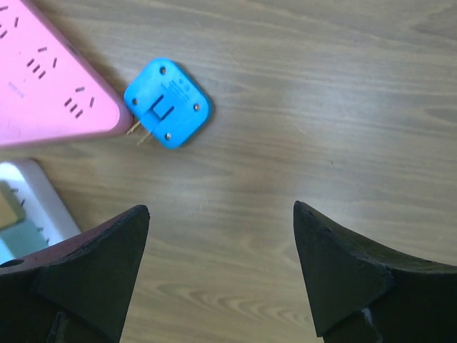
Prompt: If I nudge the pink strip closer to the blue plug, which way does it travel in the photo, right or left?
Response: Right

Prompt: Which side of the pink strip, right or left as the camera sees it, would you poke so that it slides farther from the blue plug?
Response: Right

